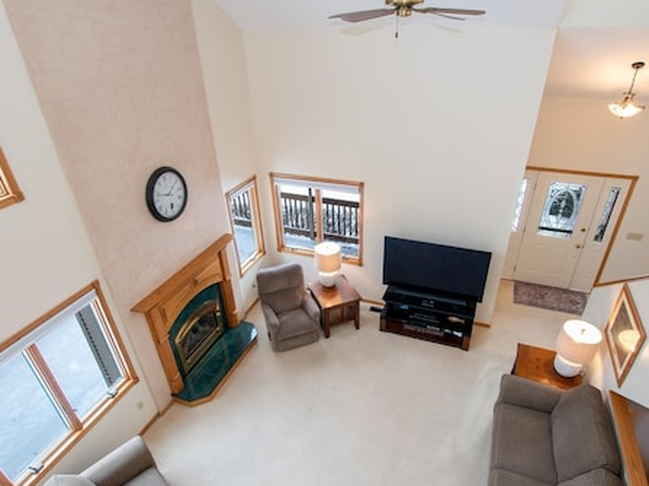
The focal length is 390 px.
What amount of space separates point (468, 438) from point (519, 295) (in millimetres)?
3116

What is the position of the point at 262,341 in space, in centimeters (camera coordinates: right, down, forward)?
(-90, 145, 560)

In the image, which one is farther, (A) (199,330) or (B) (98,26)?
(A) (199,330)

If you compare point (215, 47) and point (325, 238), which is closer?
point (215, 47)

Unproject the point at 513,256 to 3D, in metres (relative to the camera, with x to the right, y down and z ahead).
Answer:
(3.24, 0.24, 6.65)

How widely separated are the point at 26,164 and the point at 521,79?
4624 mm

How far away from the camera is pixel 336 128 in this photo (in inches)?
208

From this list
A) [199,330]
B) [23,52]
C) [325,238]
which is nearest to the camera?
[23,52]

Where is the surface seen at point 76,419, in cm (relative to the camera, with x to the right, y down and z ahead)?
(-228, 164, 353)

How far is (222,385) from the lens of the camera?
484 centimetres

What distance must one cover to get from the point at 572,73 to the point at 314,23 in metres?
3.06

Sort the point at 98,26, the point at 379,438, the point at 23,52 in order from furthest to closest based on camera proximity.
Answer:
the point at 379,438 → the point at 98,26 → the point at 23,52

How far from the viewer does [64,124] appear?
310cm

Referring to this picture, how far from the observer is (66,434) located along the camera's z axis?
347cm

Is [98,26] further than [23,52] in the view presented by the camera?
Yes

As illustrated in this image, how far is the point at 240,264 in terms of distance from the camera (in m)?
6.02

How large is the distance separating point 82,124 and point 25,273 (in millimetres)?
1256

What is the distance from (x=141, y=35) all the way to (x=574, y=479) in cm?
534

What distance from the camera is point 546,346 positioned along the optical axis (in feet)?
17.6

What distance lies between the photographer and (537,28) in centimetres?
398

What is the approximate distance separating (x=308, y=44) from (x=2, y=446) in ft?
16.7

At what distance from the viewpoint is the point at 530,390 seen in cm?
383

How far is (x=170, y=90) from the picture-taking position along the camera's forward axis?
414cm
